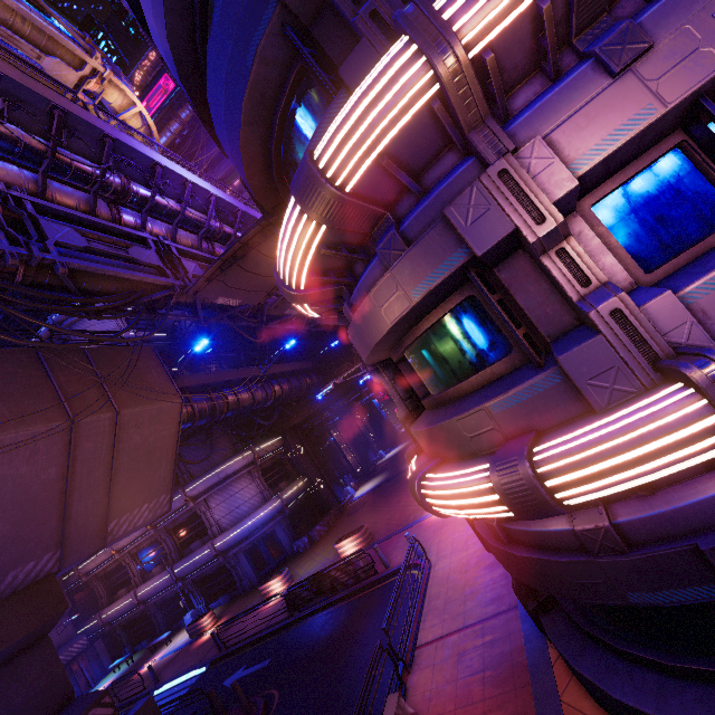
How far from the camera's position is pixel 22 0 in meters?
12.6

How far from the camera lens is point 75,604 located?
33.8m

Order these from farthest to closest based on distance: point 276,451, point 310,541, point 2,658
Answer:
point 276,451, point 310,541, point 2,658

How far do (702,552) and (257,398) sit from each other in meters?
21.8

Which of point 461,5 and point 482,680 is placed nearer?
point 461,5

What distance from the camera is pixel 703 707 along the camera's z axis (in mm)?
4531

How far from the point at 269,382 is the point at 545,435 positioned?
22.4m

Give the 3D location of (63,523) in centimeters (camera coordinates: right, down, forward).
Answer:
(-915, 516, 1111)

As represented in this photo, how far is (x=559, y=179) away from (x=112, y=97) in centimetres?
2042

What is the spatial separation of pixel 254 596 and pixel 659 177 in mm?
30018

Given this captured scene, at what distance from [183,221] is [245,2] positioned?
11.9 metres

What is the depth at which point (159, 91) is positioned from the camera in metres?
37.5

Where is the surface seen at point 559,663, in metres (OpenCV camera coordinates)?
(3.98, 6.04, 7.06)

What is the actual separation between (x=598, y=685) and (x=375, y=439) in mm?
47819

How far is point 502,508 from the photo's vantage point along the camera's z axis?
14.6 feet

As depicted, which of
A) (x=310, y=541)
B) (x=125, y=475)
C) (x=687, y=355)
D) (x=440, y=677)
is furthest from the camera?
(x=310, y=541)

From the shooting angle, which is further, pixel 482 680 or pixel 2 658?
pixel 2 658

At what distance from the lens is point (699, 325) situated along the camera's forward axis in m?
3.76

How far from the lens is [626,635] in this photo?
557 cm

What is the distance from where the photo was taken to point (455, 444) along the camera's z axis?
5660 mm

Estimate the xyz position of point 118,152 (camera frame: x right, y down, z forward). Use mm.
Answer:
(-8428, -7244, 12633)

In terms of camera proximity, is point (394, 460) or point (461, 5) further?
point (394, 460)

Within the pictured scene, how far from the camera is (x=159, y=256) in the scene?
14172 mm
